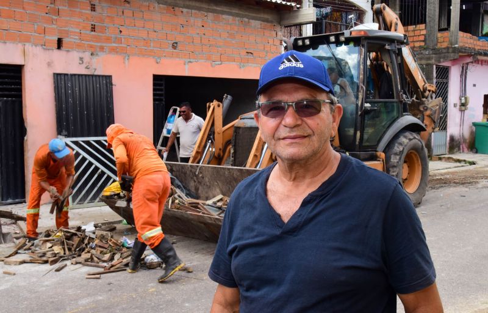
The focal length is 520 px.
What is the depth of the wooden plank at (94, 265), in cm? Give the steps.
Endpoints: (81, 263), (105, 266)
Actual size ≈ 27.0 cm
Size in the image = √((105 - 81)² + (266 - 263)²) = 24 px
Depth = focal length × actual size / size in the image = 520 × 27.0 / 24 = 585.0 cm
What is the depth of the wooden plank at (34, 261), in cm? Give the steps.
Endpoints: (23, 260), (48, 261)
Actual size ≈ 28.5 cm
Size in the image = √((48 - 23)² + (261 - 260)²) = 25 px
Depth = focal length × actual size / size in the image = 520 × 28.5 / 25 = 592.8 cm
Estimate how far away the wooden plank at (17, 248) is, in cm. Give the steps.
Endpoints: (25, 237), (7, 257)
Actual size ≈ 34.4 cm
Size in the image = √((25 - 7)² + (257 - 237)²) = 27 px
Depth = focal length × actual size / size in the image = 520 × 34.4 / 27 = 662.5 cm
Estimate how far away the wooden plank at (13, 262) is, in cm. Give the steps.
Endpoints: (3, 261), (24, 262)
Actual size ≈ 23.6 cm
Size in the image = √((24 - 3)² + (262 - 261)²) = 21 px
Depth = focal length × actual size / size in the image = 520 × 23.6 / 21 = 584.4 cm
